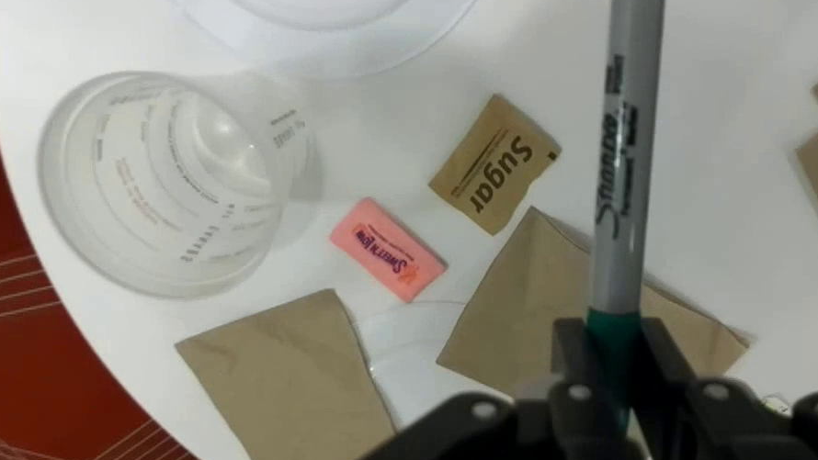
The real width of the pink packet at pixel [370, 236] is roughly 3 cm.
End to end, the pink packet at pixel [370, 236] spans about 6 cm.
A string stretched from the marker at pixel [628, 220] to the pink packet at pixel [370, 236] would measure 25 cm.
